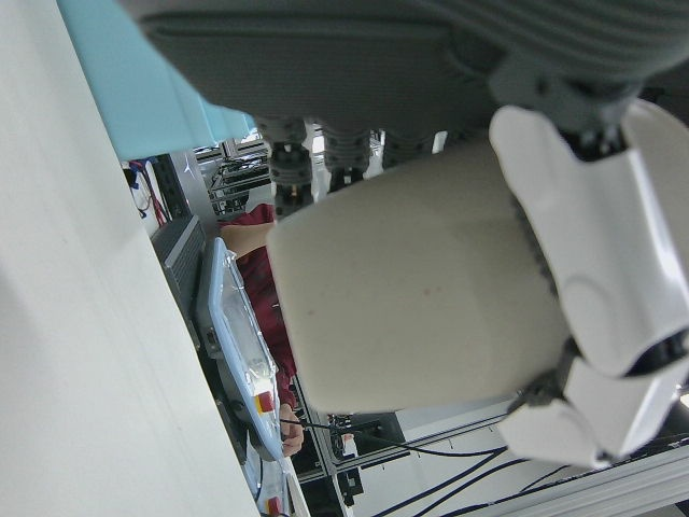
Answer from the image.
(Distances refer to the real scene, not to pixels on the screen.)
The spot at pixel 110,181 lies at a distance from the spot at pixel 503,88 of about 412 millimeters.
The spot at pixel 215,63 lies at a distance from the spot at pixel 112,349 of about 312 millimeters.
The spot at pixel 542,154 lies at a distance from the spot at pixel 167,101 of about 426 millimeters.
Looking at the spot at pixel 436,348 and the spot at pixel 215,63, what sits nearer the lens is the spot at pixel 215,63.
